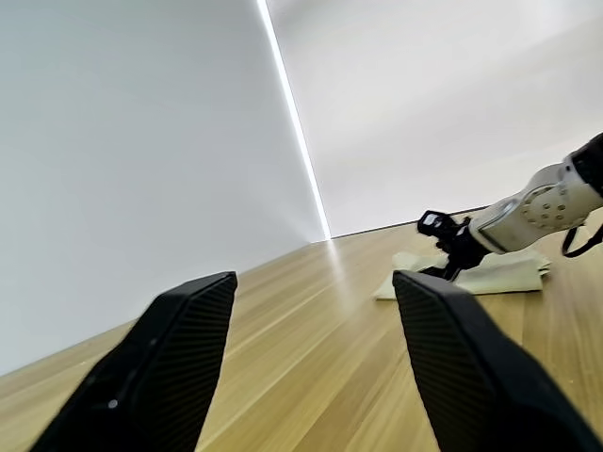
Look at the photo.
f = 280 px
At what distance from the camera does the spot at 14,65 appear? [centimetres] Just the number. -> 51
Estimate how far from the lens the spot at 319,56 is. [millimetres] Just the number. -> 922
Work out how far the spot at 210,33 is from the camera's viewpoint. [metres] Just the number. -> 0.83
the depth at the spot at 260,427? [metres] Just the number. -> 0.23
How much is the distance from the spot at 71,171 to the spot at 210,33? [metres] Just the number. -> 0.57
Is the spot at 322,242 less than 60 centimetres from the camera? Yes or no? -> No.
